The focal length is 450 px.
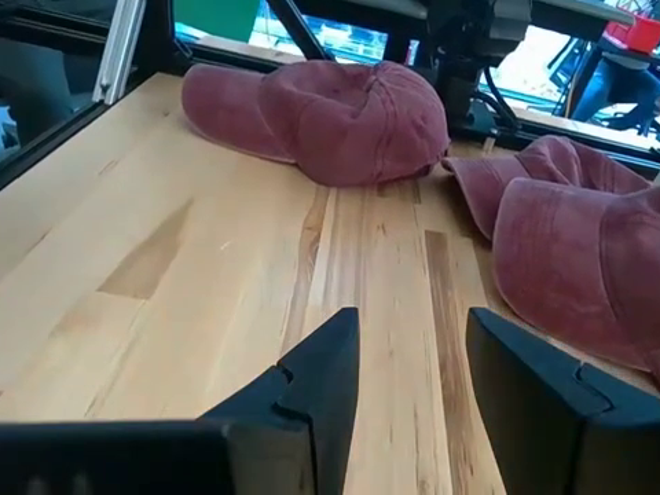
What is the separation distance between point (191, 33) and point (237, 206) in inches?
12.94

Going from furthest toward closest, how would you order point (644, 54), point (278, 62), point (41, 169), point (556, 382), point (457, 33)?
point (644, 54) → point (278, 62) → point (457, 33) → point (41, 169) → point (556, 382)

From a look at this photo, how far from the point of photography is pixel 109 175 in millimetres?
376

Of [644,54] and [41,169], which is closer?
[41,169]

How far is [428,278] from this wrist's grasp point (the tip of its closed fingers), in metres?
0.24

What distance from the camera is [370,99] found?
39.8 cm

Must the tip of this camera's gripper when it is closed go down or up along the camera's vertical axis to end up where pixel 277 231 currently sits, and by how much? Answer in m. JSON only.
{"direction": "up", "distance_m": 0.031}

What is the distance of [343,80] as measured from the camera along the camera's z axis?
1.471 feet

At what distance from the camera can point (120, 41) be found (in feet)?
1.59

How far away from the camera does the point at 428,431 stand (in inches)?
9.43

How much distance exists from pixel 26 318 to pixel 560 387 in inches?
11.06

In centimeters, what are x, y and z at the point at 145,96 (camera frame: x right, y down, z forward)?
(-19.5, -16.1, 49.6)

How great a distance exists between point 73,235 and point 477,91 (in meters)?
0.47

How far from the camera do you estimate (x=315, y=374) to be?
0.232ft

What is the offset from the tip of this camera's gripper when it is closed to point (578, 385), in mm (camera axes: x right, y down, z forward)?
(15, 2, -45)

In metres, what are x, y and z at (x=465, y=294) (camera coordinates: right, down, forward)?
(0.104, 0.036, 0.332)

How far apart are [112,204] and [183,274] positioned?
3.70 inches

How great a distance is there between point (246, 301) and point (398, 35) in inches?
29.57

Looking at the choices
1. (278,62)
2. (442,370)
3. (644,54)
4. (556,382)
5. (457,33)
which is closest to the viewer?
(556,382)

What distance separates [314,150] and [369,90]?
0.08m

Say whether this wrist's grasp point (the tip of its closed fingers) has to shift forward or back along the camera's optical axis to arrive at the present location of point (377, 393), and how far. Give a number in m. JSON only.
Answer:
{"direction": "forward", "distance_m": 0.146}

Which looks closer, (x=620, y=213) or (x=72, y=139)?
(x=620, y=213)

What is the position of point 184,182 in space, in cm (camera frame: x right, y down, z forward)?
(-12.0, -5.5, 38.6)

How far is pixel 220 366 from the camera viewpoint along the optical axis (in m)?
0.25

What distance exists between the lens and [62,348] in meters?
0.25

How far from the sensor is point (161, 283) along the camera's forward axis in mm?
294

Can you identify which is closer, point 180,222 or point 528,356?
point 528,356
